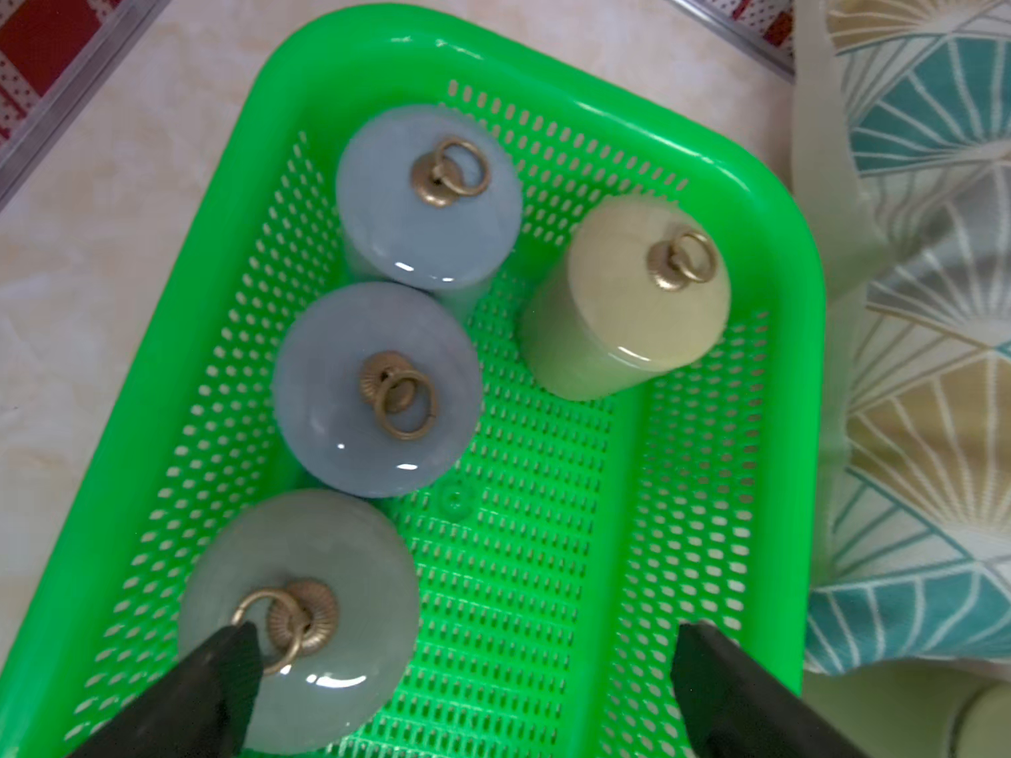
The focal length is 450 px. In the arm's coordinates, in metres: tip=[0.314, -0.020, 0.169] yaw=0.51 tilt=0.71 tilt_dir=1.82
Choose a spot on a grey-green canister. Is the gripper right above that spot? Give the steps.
Grey-green canister: at (302, 623)
Going straight down, the gripper lands at: (418, 587)
Error right in the picture ≈ -0.038 m
Error up in the picture ≈ -0.006 m
Picture right, in the arm's axes = (cos(yaw), sin(yaw)) = (cos(0.51), sin(0.51)) = (0.873, 0.488)
Picture up, in the arm's axes = (-sin(yaw), cos(yaw)) = (-0.488, 0.873)
Move = error right × picture right + error up × picture up = -0.038 × (0.873, 0.488) + (-0.006) × (-0.488, 0.873) = (-0.030, -0.024) m
Goal = tip + move = (0.314, -0.020) + (-0.030, -0.024) = (0.284, -0.044) m
Distance to move = √((-0.030)² + (-0.024)²) = 0.038 m
Lined up (within 0.02 m)? 0.038 ≥ 0.02, so no
